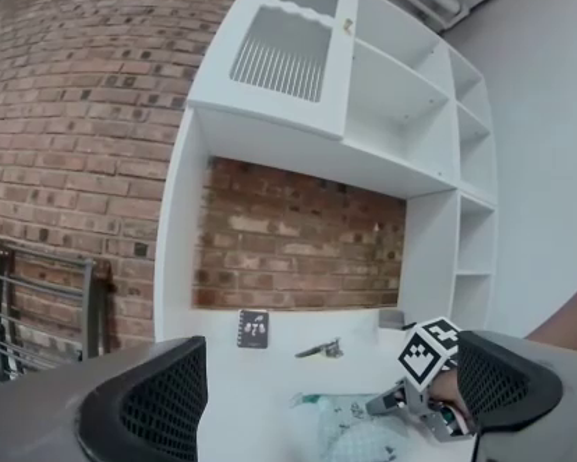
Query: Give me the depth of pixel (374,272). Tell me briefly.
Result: Close to 0.774 metres.
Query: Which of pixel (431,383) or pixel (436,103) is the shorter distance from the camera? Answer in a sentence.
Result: Pixel (431,383) is closer.
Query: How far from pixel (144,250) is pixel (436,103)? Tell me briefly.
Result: Best guess: 1.056 metres.
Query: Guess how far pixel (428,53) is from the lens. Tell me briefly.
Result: About 0.598 metres from the camera.
